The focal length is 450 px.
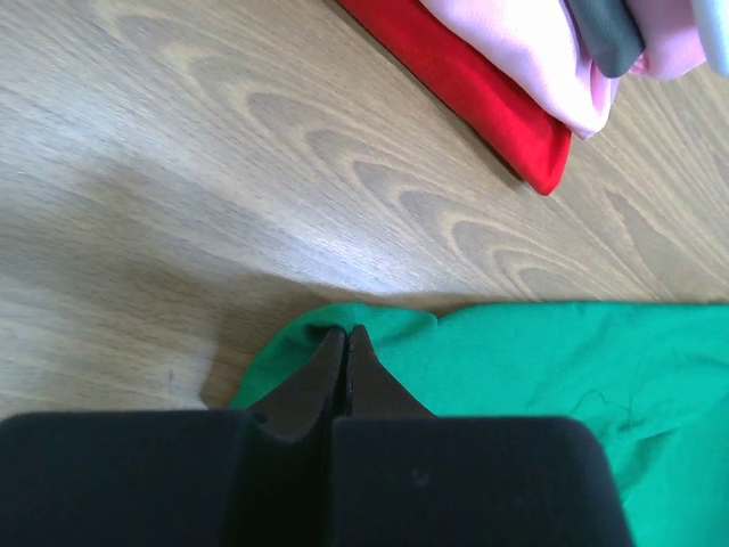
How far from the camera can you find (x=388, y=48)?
0.606 ft

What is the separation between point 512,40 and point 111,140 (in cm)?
14.2

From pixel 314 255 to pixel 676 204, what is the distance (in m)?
0.293

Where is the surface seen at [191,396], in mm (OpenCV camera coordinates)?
(-67, 45, 169)

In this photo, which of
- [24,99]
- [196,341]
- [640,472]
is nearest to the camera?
[24,99]

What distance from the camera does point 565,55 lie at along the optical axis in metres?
0.166

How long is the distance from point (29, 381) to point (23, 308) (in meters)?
0.024

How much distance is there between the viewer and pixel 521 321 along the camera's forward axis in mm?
252

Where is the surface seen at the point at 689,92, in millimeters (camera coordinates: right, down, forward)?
(231, -133, 316)

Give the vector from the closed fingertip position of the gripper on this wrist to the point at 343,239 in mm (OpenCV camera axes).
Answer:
(-4, -36, 43)

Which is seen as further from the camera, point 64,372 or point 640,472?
point 640,472

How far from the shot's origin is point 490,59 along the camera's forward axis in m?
0.170

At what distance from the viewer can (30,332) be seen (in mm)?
141

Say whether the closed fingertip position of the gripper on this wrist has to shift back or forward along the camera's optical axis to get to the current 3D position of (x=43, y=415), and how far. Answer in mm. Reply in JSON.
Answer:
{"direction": "back", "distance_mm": 115}

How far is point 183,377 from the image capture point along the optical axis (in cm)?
16.7

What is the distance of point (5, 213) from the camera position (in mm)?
133

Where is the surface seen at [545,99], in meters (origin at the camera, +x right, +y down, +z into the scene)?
(0.071, -0.072, 0.178)

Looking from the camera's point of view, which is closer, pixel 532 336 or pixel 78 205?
pixel 78 205

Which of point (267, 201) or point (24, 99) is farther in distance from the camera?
point (267, 201)

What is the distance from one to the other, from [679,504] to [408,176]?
1.370 ft

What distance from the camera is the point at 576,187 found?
0.876 ft

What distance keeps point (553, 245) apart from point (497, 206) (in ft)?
0.175

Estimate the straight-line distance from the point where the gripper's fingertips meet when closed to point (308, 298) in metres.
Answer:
0.044

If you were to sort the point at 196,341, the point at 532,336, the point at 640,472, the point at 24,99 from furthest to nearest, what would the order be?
1. the point at 640,472
2. the point at 532,336
3. the point at 196,341
4. the point at 24,99

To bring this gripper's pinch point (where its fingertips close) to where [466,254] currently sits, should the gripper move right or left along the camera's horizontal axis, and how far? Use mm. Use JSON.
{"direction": "right", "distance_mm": 57}

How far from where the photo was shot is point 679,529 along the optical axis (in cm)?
41.1

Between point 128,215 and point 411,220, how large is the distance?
4.64 inches
